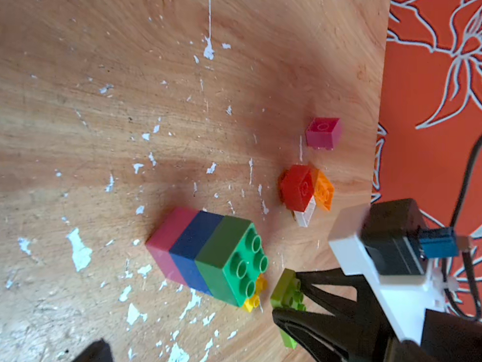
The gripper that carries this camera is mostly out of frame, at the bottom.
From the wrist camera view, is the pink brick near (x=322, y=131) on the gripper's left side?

No

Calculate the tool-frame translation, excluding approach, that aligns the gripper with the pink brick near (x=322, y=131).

3.1 in right, then 1.6 in down

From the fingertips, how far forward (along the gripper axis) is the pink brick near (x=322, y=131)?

About 11.1 in

